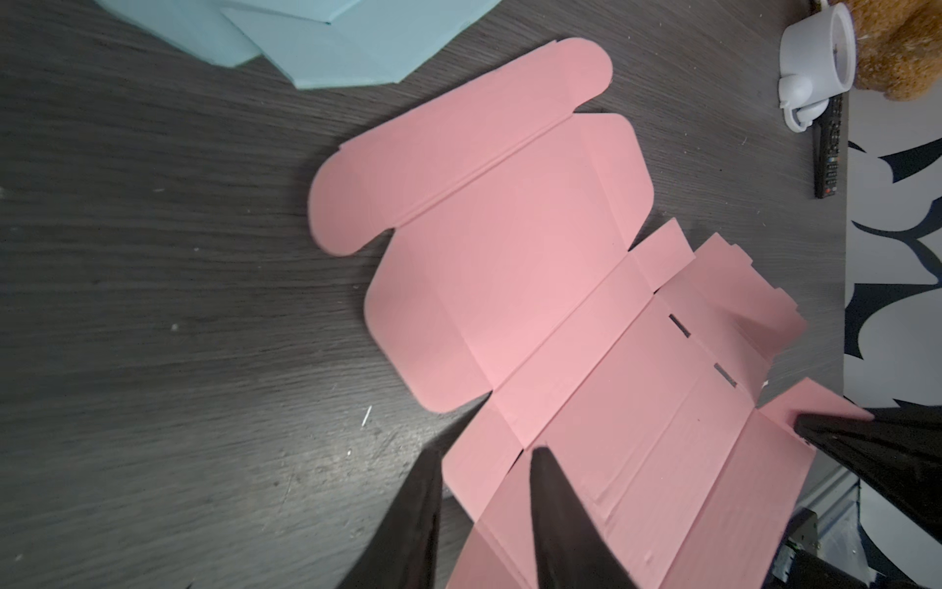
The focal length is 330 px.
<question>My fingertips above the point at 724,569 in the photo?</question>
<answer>Yes.</answer>
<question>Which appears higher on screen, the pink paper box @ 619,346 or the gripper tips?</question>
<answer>The pink paper box @ 619,346.</answer>
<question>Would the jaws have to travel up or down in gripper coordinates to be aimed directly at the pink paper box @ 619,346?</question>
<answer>Down.</answer>
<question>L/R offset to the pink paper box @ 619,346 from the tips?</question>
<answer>Right: 3.7 inches.</answer>
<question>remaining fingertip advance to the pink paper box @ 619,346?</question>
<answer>4.6 inches.</answer>
